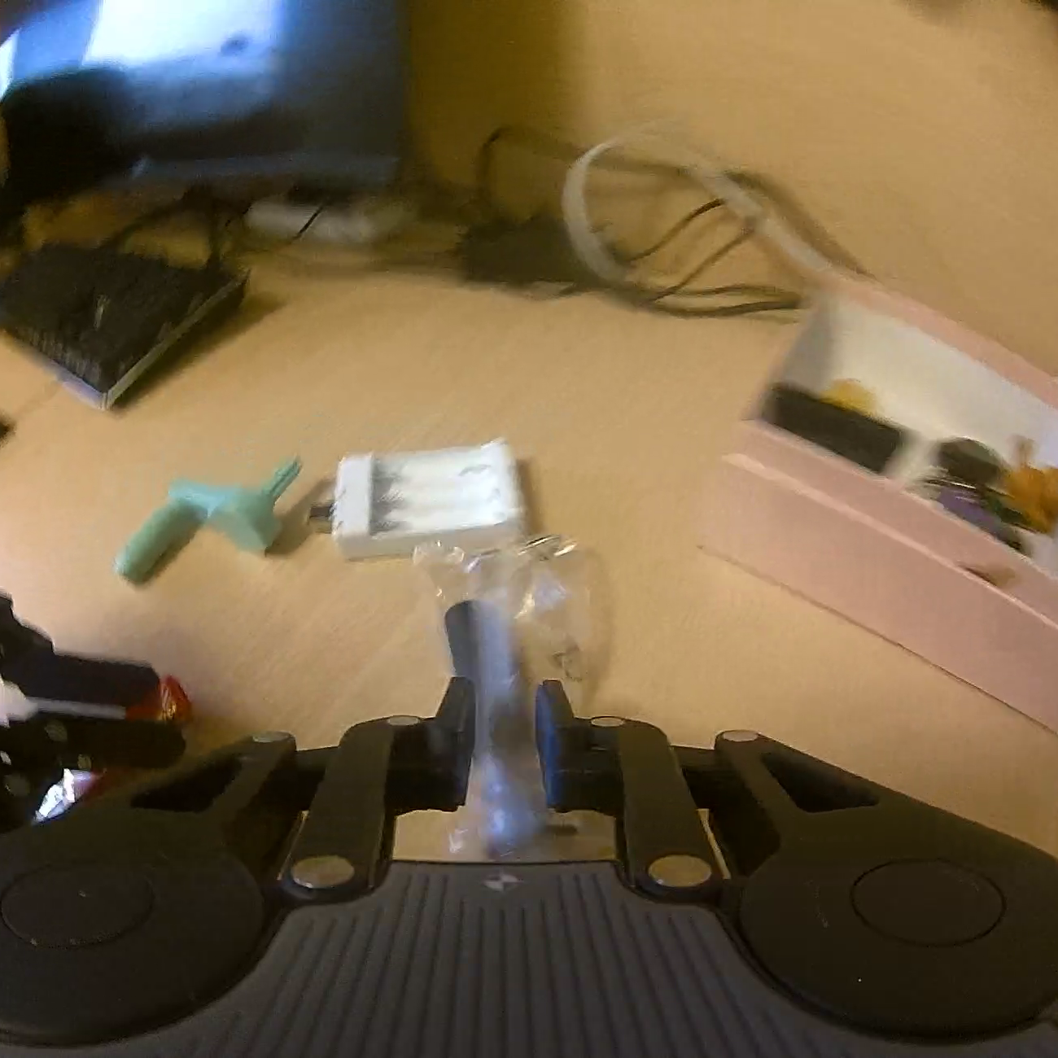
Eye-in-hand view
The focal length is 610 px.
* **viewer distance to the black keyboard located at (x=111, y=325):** 13.9 in
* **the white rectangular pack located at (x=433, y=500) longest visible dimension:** 3.2 in
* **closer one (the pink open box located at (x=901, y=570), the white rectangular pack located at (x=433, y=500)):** The pink open box
